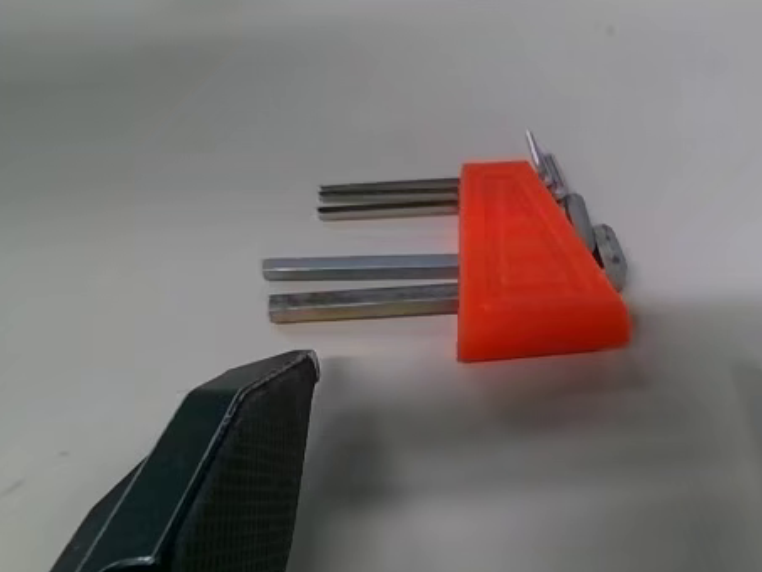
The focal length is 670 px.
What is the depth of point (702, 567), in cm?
9.2
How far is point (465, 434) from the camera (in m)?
0.104
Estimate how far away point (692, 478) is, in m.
0.100
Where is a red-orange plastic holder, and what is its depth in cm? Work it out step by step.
Position in the image: (537, 295)
Edge pixels: (460, 261), (596, 261)
Size in the image = 596 - 460 = 136 px
Physical size: about 2.3 cm
Distance = focal length * physical size / size in the image = 670 * 2.3 / 136 = 11.3 cm
